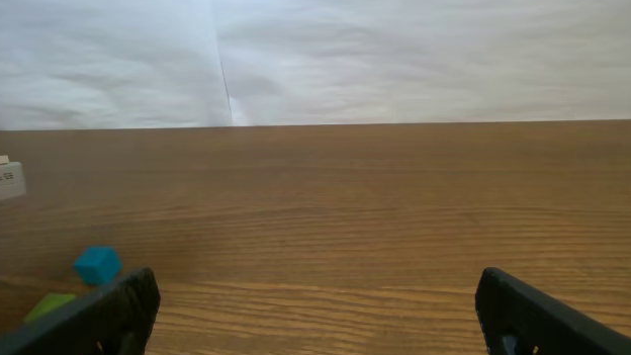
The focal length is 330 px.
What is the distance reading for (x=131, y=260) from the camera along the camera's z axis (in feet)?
1.164

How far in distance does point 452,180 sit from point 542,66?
280mm

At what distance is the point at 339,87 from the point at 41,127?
63.8 cm

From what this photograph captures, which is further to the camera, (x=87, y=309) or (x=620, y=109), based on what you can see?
(x=620, y=109)

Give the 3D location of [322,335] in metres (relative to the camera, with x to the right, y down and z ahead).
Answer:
(0.005, 0.129, 0.268)

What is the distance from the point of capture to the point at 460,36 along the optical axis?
0.531 m

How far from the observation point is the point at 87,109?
2.200 ft

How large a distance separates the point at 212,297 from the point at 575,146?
565 mm

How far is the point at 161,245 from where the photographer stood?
37.5 cm

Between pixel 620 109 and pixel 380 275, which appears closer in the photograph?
pixel 380 275

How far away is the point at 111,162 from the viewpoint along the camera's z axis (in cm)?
55.9

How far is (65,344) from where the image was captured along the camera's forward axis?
66 millimetres

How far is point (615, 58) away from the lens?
0.525 meters

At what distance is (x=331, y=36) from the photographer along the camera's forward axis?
1.805ft

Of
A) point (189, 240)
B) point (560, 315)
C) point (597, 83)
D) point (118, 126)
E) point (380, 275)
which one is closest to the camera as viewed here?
point (560, 315)

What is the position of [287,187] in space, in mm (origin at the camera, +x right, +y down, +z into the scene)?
(-38, 14, 460)

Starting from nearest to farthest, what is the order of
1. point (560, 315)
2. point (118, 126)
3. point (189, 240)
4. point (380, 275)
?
point (560, 315)
point (380, 275)
point (189, 240)
point (118, 126)

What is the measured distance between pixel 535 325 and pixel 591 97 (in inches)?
26.42

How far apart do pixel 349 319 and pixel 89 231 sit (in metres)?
0.335

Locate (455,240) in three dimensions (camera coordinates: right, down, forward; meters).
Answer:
(0.150, 0.067, 0.353)

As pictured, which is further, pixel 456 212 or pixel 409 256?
pixel 456 212

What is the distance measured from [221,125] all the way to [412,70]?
0.373 metres

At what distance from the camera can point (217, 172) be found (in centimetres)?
50.8
